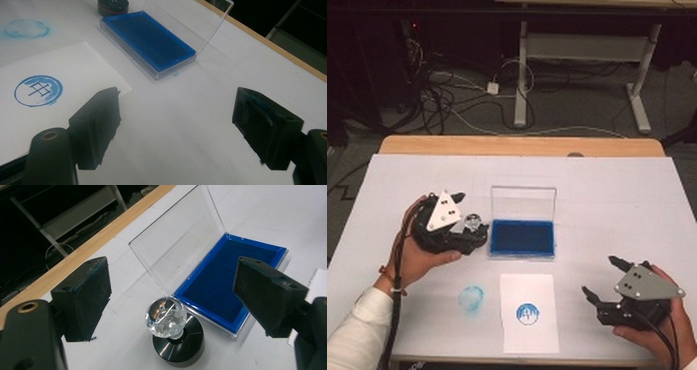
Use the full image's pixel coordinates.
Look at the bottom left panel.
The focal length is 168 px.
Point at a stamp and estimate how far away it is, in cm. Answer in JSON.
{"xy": [169, 318], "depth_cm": 13.0}
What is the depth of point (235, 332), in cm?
16.5
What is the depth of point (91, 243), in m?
0.405
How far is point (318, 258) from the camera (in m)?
0.207
